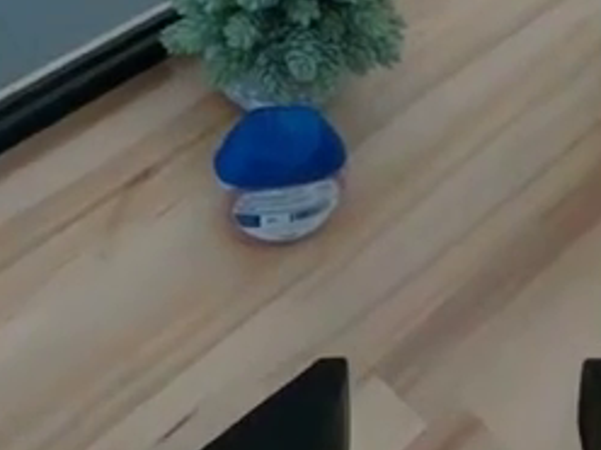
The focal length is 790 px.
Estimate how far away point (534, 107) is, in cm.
55.7
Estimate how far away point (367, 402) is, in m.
0.44
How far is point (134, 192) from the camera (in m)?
0.48
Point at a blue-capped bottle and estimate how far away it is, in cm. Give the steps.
Position in the image: (279, 160)
Opposite edges: (216, 175), (338, 175)
Apparent size = 338 - 216 = 122 px
True size ~ 6.4 cm
Distance = focal length * true size / apparent size = 790 * 6.4 / 122 = 41.4 cm
